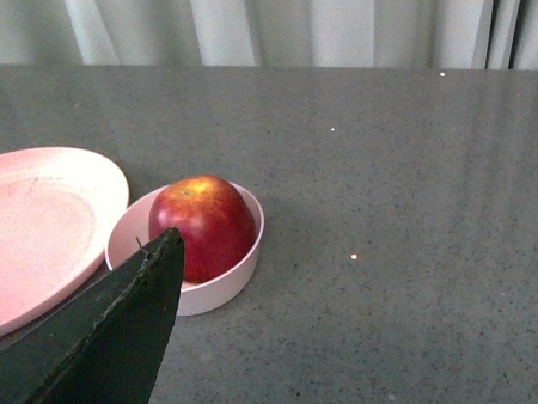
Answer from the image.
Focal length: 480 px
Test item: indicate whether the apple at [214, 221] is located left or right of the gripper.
left

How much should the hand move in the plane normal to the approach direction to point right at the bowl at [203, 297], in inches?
4 inches to the left / 8 inches down

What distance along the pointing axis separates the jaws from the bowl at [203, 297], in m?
~0.16 metres

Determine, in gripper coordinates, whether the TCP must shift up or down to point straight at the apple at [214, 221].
down

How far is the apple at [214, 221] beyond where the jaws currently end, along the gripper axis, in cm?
~19 centimetres

